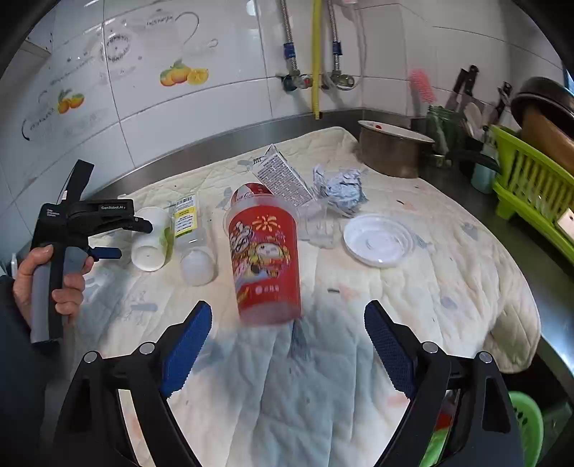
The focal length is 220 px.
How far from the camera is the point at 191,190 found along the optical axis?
41.8 centimetres

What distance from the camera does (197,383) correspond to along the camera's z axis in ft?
0.540

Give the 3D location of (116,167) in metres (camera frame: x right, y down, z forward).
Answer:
(-0.341, -0.153, 0.327)

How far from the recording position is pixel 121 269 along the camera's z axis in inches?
11.38

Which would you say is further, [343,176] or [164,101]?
[164,101]

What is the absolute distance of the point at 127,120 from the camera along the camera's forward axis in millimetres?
292

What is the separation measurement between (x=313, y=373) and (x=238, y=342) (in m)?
0.078

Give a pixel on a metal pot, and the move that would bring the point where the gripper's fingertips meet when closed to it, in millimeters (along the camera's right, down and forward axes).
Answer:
(393, 153), offset (220, -225, 262)

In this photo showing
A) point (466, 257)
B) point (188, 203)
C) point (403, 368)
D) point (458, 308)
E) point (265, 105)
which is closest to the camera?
point (403, 368)

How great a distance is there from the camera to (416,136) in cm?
42.2

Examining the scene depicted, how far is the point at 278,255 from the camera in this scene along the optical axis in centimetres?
19.6

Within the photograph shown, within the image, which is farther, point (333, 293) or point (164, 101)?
point (164, 101)

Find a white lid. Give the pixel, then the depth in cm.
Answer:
(379,241), 27.3 cm

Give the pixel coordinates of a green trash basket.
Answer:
[524,428]

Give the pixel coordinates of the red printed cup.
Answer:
(267, 259)

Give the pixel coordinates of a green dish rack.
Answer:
(535, 187)

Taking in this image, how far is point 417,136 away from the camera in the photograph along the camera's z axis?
42.1 centimetres

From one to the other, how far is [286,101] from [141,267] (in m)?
0.468

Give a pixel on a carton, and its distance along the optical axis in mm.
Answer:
[283,176], 275 mm

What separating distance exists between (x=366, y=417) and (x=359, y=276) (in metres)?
0.154

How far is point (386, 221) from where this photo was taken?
28.8cm

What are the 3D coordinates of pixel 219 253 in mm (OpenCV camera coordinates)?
(-93, 13, 298)

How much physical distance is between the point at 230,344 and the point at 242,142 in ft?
1.309
